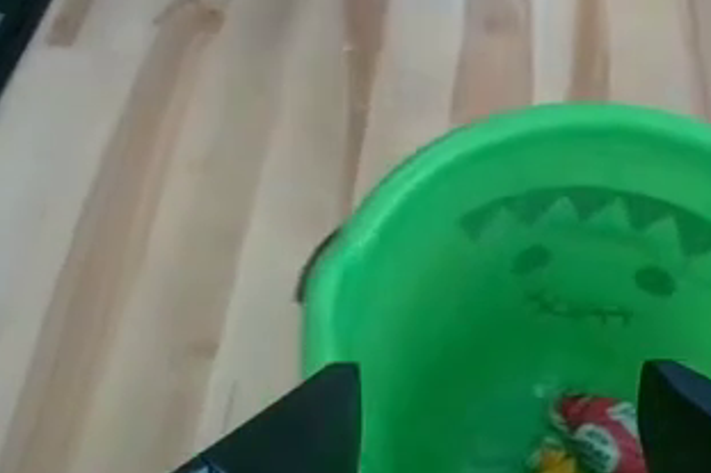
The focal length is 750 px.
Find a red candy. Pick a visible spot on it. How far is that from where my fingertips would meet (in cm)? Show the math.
Where the fingertips would meet: pixel (523, 401), depth ≈ 10.9 cm
Red candy: pixel (593, 419), depth ≈ 29.0 cm
Ahead = object depth - fingertip depth = 29.0 - 10.9 = 18.1 cm
Right of the fingertips ≈ 4.5 cm
Down from the fingertips ≈ 3.8 cm
Distance = √(ahead² + right² + down²) = √(18.1² + 4.5² + 3.8²) = 19.0 cm
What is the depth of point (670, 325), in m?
0.28
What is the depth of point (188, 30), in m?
0.41
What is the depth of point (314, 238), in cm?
34.9
